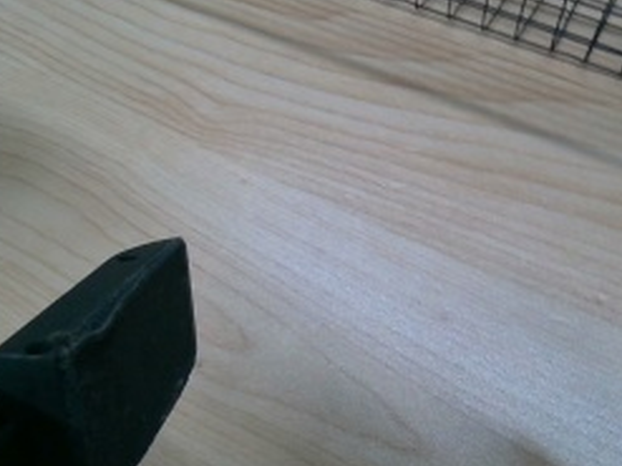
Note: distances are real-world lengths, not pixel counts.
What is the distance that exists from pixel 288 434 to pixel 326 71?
12.4cm

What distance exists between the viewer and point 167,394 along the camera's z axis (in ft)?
0.27

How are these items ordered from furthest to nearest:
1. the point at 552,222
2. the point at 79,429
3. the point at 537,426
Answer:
1. the point at 552,222
2. the point at 537,426
3. the point at 79,429

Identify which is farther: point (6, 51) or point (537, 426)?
point (6, 51)

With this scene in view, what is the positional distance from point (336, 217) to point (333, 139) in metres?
0.03

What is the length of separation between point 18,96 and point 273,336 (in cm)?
12.9

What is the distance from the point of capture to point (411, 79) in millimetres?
188

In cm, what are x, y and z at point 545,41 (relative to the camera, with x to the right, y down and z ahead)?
(8.6, -7.0, 19.4)

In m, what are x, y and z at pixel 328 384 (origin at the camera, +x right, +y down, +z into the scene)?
(0.004, 0.036, 0.130)

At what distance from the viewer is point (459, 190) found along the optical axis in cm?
15.9

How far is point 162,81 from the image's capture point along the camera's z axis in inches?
7.77

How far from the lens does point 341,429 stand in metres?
0.12

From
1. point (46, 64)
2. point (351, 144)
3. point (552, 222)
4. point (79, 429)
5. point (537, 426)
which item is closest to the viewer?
point (79, 429)

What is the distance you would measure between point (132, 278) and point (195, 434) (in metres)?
0.06

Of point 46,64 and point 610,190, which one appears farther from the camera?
point 46,64

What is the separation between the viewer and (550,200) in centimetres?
15.4

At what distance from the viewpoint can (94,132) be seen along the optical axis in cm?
18.6

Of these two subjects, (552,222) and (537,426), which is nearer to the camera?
(537,426)

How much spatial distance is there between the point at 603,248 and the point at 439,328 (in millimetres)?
53

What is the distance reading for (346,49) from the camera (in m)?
0.20

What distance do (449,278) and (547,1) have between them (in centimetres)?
13.4

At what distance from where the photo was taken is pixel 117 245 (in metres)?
0.16

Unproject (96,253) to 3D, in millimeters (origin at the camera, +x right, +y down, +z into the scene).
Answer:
(-58, 6, 158)
